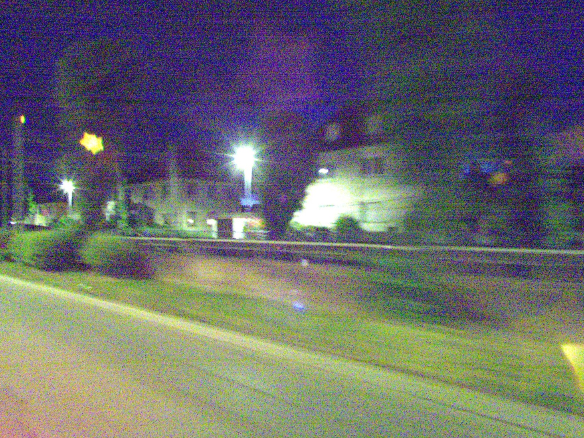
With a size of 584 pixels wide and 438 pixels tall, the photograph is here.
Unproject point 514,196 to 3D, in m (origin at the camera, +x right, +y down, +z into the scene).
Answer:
(32.41, -3.26, 60.57)

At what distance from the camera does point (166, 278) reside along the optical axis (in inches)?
354

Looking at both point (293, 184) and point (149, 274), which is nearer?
point (149, 274)

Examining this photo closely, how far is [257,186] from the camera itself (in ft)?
59.9

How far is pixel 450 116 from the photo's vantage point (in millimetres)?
5208

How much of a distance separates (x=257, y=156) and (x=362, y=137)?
38.2ft

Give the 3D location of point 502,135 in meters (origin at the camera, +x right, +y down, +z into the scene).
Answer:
(2.89, -1.12, 5.71)

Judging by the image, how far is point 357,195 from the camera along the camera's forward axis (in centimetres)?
2685

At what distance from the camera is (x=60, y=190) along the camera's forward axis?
6654 centimetres

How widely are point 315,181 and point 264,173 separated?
2448mm

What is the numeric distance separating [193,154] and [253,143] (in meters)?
26.0

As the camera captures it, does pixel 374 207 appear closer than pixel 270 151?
No

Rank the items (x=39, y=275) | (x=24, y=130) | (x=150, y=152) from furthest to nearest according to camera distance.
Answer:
(x=150, y=152) → (x=24, y=130) → (x=39, y=275)

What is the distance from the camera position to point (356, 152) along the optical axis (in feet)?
88.3

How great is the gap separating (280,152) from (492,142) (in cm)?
1220

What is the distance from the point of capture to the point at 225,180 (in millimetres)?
43124

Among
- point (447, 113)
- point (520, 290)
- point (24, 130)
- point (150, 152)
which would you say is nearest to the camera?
point (520, 290)

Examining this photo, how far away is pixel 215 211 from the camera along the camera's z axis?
41.8m

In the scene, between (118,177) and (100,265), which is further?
(118,177)

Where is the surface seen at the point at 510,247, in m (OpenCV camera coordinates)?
(2.52, 0.32, 4.80)

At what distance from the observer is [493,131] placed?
567cm

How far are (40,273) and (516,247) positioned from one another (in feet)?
38.0

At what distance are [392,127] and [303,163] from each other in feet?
39.7
